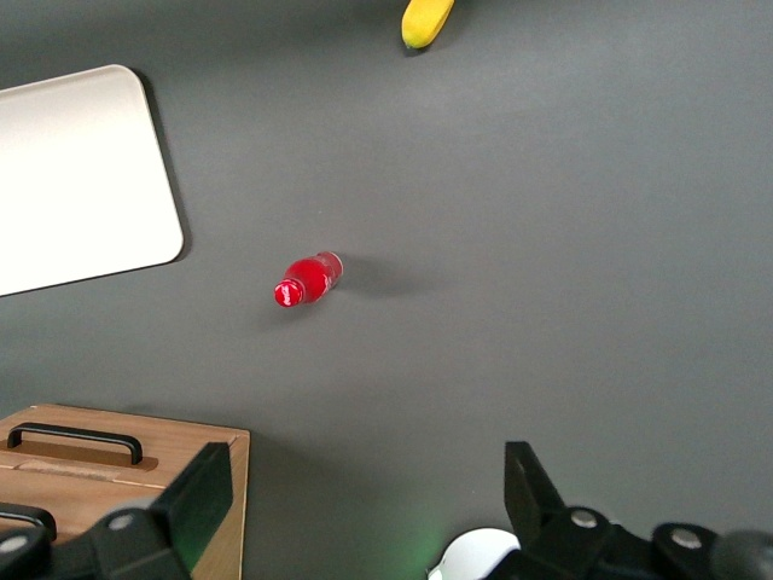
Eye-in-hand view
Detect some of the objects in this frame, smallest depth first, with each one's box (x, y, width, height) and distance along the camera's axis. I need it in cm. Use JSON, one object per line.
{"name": "red bottle", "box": [274, 251, 69, 56], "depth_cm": 49.4}
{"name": "wooden drawer box", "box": [0, 405, 250, 175], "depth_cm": 52.3}
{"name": "white tray", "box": [0, 65, 184, 231], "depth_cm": 64.2}

